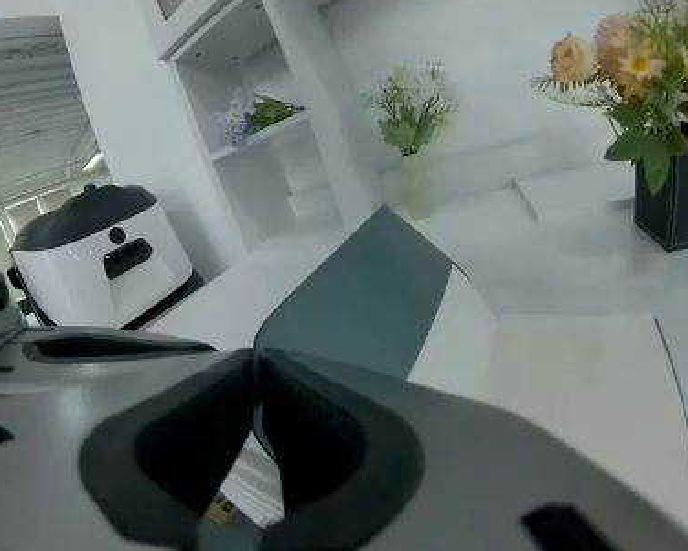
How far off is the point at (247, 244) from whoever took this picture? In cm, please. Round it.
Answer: 61 cm
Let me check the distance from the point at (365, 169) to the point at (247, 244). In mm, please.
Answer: 316 mm
